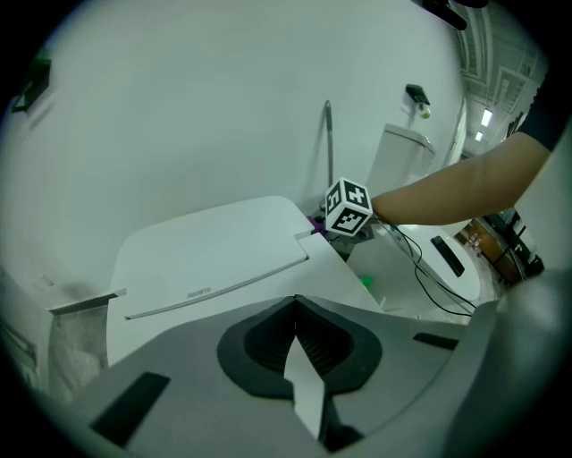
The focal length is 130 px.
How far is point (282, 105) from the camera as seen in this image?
0.34 m

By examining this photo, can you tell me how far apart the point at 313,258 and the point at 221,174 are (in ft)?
1.31

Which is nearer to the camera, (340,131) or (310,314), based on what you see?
(310,314)

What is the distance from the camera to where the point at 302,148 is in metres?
0.48

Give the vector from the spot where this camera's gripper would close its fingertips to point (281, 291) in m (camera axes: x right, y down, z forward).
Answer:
(-0.020, 0.031, 0.064)

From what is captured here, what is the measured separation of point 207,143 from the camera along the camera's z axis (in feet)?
1.07

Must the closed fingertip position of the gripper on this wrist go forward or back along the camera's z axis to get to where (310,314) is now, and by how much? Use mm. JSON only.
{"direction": "back", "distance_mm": 26}

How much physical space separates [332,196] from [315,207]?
0.49 meters

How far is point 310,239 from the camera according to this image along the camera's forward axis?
0.808 feet

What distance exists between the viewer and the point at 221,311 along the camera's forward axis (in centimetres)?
14.4

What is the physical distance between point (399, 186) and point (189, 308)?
1.801 feet

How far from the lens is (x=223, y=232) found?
234 mm

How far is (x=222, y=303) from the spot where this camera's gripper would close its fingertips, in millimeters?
112

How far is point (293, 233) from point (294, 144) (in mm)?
378

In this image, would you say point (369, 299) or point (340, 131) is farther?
point (340, 131)

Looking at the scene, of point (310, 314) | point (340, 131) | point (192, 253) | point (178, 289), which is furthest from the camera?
point (340, 131)

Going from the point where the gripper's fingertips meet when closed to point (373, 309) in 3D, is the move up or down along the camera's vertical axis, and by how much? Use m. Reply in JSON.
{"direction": "down", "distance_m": 0.061}

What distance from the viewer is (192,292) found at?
0.15 m

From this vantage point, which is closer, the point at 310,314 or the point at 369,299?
the point at 310,314

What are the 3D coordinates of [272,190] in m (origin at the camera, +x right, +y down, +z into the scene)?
(-0.076, -0.156, 0.540)

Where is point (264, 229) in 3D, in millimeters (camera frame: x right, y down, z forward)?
(-50, 0, 250)

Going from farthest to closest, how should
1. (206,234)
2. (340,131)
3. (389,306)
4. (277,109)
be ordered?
(340,131), (389,306), (277,109), (206,234)

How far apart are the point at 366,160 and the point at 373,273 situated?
2.033 ft

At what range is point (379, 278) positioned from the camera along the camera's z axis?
46.5 centimetres

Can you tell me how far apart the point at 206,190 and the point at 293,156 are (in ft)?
1.12

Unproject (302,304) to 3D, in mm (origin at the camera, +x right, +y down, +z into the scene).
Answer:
(9, 56, 94)

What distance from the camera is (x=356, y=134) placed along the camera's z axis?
1.755 ft
